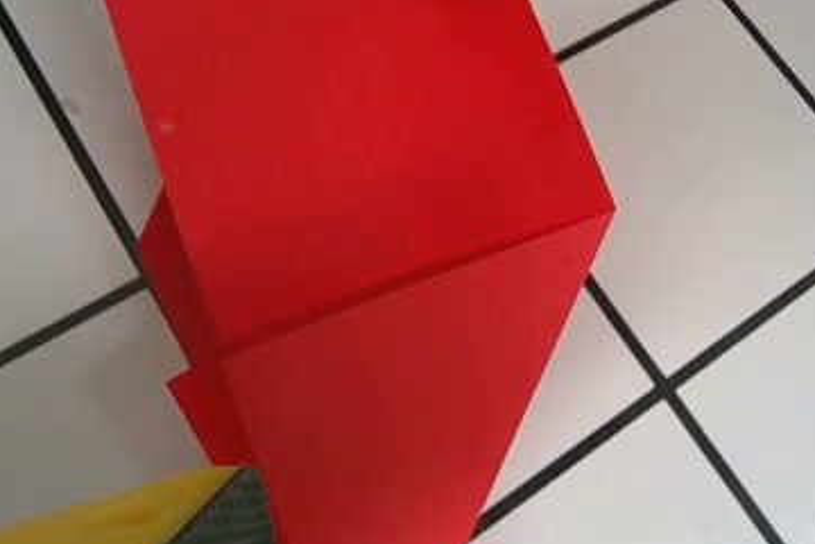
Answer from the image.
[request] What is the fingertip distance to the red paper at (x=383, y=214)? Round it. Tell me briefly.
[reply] Looks like 5 inches.
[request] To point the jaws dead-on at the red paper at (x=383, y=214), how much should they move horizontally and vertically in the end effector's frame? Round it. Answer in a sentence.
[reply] The gripper should go 2 inches to the left and 1 inch down.
